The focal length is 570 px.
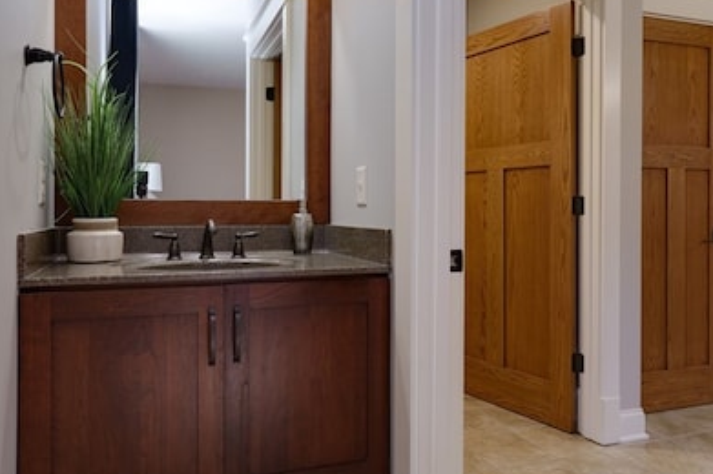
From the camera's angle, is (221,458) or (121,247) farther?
(121,247)

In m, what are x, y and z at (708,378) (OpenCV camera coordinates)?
(1.91, 0.76, 3.20)

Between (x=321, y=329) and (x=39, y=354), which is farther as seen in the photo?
(x=321, y=329)

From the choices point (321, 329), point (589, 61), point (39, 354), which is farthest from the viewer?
point (589, 61)

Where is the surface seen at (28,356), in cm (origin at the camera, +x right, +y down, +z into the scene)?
(-76, 28, 131)

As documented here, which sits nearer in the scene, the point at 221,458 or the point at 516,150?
the point at 221,458

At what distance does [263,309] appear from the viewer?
1.52 m

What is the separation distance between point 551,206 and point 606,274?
0.40 m

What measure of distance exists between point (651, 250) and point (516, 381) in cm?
98

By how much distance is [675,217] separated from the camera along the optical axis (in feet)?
10.1

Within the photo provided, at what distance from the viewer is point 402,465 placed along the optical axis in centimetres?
158

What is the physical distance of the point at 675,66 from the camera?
120 inches

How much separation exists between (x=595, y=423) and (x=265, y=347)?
1825 millimetres

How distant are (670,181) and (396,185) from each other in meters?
2.16

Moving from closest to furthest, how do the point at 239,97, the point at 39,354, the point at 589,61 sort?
the point at 39,354 → the point at 239,97 → the point at 589,61

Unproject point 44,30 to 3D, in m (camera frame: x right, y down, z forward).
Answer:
(-0.96, -0.63, 1.69)

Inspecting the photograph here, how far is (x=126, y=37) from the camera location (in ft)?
6.63

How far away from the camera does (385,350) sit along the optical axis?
164 cm

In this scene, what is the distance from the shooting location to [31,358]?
4.30 feet

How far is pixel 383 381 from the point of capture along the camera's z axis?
1.64 metres

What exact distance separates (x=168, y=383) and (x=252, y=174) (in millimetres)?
956

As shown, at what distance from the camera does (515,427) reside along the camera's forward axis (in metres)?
2.83

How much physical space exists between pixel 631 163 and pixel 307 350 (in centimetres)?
193
